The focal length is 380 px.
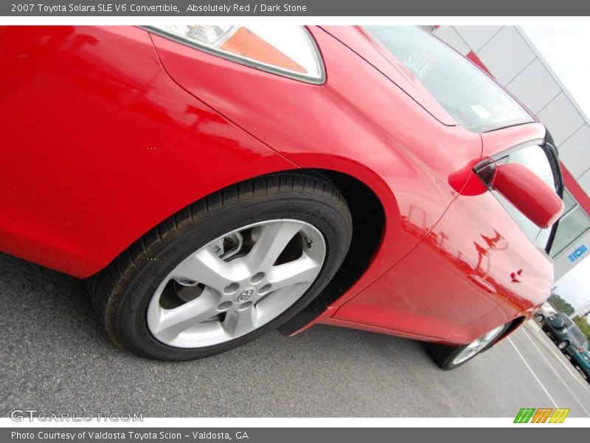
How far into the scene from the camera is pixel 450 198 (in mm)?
1435

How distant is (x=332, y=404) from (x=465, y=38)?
1269 cm

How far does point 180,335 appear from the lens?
4.43 feet

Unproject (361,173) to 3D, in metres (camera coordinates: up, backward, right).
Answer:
(0.14, -1.16, 0.20)

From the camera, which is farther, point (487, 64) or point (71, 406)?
point (487, 64)

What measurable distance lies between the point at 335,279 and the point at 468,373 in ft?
7.30

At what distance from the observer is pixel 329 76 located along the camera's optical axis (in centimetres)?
108

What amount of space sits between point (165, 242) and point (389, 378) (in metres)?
1.78

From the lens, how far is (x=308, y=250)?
1342 millimetres

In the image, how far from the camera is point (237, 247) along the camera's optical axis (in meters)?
1.26

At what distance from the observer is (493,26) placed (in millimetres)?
11203

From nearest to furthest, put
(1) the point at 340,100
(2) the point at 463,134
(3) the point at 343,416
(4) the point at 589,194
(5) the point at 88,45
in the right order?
(5) the point at 88,45 → (1) the point at 340,100 → (2) the point at 463,134 → (3) the point at 343,416 → (4) the point at 589,194

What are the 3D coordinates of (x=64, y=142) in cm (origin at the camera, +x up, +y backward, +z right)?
(17, -83, -50)

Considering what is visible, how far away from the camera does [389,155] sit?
4.00 feet

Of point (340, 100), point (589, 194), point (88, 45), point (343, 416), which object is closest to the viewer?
point (88, 45)

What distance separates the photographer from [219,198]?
1.03 m

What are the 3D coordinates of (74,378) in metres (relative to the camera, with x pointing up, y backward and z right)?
(-0.50, -1.21, -0.70)

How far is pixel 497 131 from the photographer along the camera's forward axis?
1.67m

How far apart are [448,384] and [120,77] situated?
110 inches

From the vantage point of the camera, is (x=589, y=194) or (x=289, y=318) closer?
(x=289, y=318)

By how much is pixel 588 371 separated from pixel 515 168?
31.7 ft

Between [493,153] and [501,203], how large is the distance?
26 cm

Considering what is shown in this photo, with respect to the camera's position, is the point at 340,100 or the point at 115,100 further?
the point at 340,100
